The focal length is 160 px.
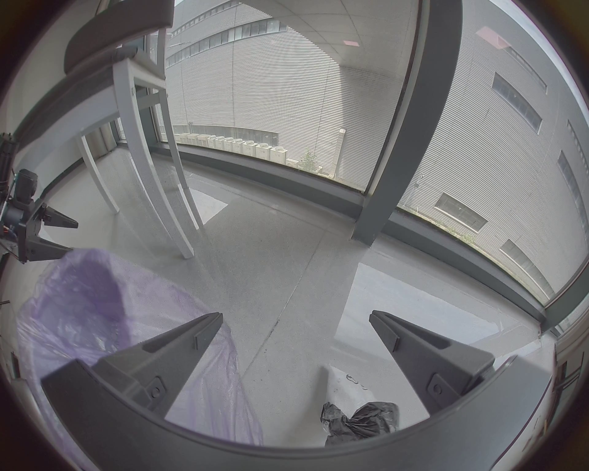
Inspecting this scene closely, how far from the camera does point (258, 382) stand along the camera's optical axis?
211 millimetres

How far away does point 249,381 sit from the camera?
0.210 meters

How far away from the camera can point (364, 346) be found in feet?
0.846

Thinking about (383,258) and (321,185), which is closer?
(383,258)

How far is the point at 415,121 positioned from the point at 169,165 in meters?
1.048

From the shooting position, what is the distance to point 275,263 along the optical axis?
0.371 meters

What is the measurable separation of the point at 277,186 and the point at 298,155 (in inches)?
5.14

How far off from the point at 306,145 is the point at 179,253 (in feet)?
1.637

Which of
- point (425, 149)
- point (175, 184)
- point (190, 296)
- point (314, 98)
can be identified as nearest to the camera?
point (425, 149)

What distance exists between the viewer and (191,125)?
631 millimetres

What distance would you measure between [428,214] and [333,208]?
31.8 centimetres

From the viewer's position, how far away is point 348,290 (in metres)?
0.337

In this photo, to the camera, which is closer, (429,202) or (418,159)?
(418,159)

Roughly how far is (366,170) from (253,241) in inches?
15.45

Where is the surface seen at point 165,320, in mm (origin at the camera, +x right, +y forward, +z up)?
(-265, 248, -173)

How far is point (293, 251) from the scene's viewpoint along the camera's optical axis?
397 millimetres

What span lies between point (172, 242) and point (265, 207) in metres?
0.298

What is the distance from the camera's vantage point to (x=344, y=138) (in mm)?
411

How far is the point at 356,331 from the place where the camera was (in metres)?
0.279

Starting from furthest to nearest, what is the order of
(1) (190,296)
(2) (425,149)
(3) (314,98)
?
1. (3) (314,98)
2. (1) (190,296)
3. (2) (425,149)

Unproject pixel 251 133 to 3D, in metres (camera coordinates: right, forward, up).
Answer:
(-0.168, 0.541, 0.400)

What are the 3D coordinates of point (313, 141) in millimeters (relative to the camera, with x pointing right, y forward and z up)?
(61, 462, 306)

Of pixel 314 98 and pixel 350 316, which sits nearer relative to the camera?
pixel 350 316
